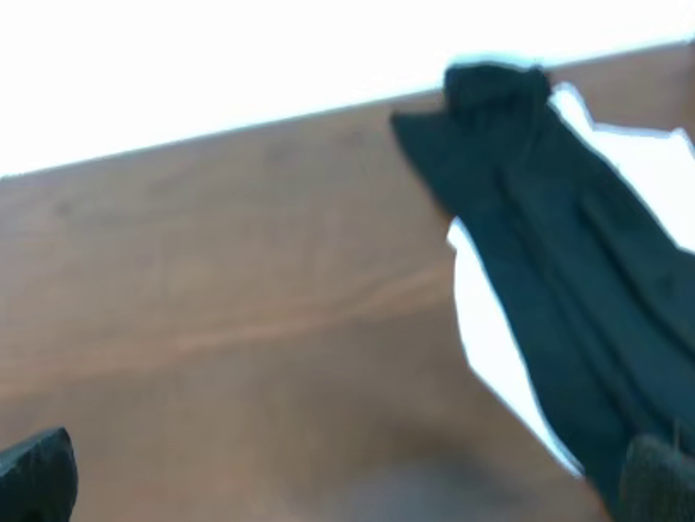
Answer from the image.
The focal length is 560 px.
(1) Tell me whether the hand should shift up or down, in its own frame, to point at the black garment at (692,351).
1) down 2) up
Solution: 1
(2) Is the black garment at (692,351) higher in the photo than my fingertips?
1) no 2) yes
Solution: 2
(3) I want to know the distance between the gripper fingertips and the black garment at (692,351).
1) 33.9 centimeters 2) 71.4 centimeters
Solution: 1
